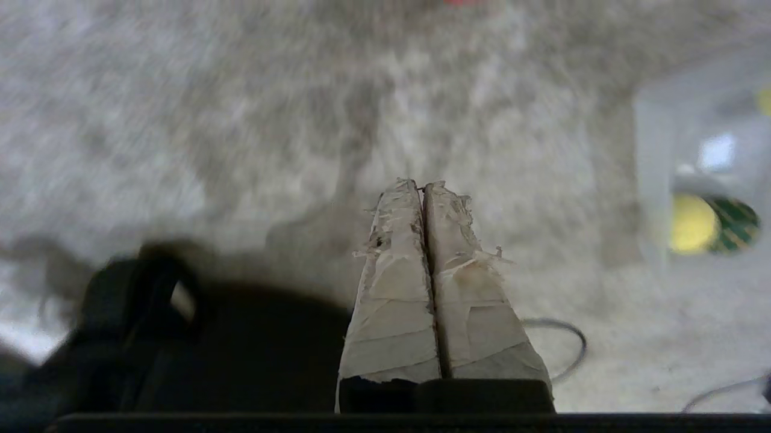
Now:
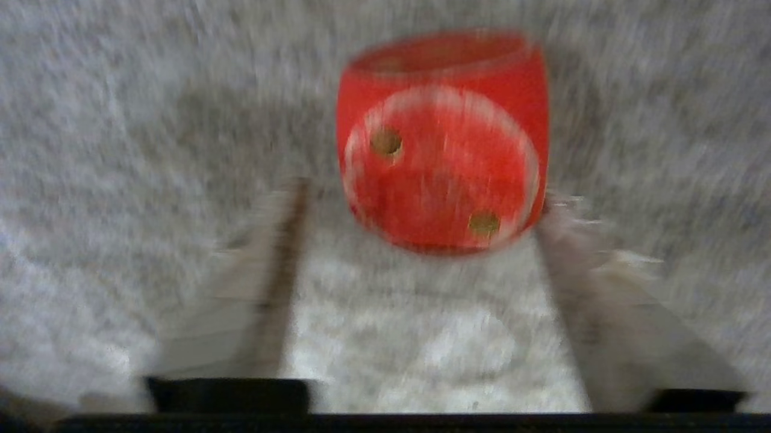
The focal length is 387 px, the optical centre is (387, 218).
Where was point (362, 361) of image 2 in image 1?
[440, 116]
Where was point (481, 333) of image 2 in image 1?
[496, 69]
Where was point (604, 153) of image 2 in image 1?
out of view
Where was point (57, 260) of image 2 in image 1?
[263, 112]
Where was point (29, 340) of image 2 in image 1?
[239, 189]
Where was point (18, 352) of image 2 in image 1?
[231, 204]
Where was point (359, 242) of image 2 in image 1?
[428, 33]
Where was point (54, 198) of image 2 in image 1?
[266, 67]
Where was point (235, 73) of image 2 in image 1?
out of view
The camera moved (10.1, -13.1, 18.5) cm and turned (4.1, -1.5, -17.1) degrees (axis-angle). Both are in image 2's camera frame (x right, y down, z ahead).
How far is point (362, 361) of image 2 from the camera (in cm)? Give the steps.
In image 1: (440, 116)
Lens distortion: small
With the camera's turn undone = (440, 116) rotated by (-4.1, 1.5, 17.1) degrees = (473, 166)
Disparity in y = 166 - 361 = -195 px
Pixels from centre = 166 - 218 = -52 px
Depth = (focal length * move down - pixels from centre * move ahead) / disparity = (387 * (-13.1) - (-52) * 18.5) / (-195) = (-5069.7 - (-962)) / (-195) = -4107.7 / (-195) = 21.1 cm
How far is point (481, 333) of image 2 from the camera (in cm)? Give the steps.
In image 1: (496, 69)
Lens distortion: small
With the camera's turn undone = (496, 69) rotated by (-4.1, 1.5, 17.1) degrees = (539, 138)
Disparity in y = 138 - 333 = -195 px
Pixels from centre = 138 - 218 = -80 px
Depth = (focal length * move down - pixels from centre * move ahead) / disparity = (387 * (-13.1) - (-80) * 18.5) / (-195) = (-5069.7 - (-1480)) / (-195) = -3589.7 / (-195) = 18.4 cm
